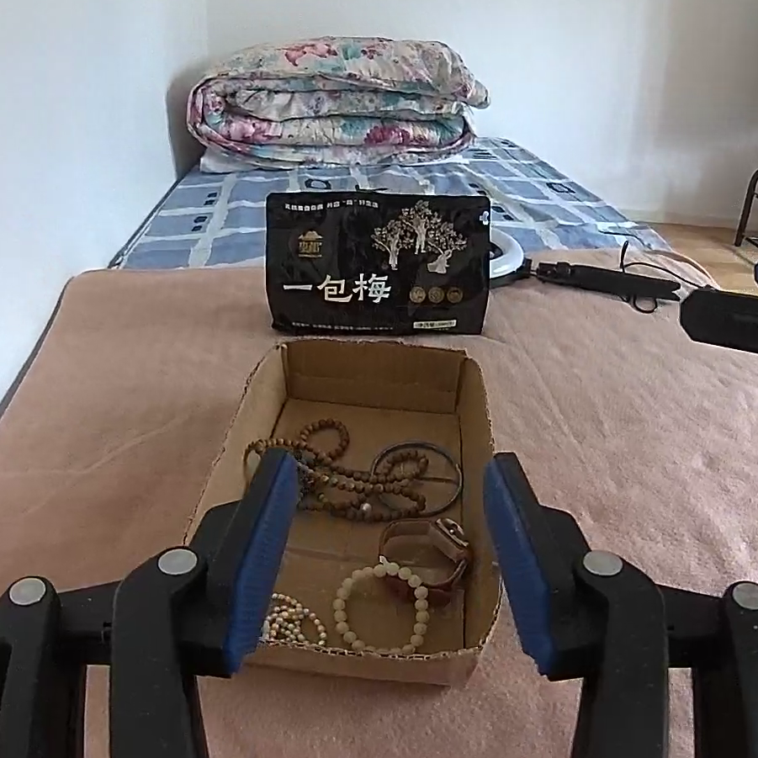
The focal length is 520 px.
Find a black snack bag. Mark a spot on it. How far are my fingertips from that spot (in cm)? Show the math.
Where the fingertips would meet: pixel (384, 466), depth ≈ 13.1 cm
Black snack bag: pixel (379, 265), depth ≈ 54.0 cm
Ahead = object depth − fingertip depth = 54.0 − 13.1 = 40.9 cm
Right of the fingertips ≈ -0.6 cm
Down from the fingertips ≈ -10.4 cm
Straight-line distance = √(ahead² + right² + down²) = √(40.9² + (-0.6)² + (-10.4)²) = 42.2 cm
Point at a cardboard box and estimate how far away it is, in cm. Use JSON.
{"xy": [466, 658], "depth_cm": 21.3}
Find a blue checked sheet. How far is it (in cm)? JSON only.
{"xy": [214, 214], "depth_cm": 93.6}
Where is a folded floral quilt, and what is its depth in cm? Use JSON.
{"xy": [336, 103], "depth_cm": 116.8}
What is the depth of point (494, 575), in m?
0.252
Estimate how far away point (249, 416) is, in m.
0.370
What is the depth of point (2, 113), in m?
0.412
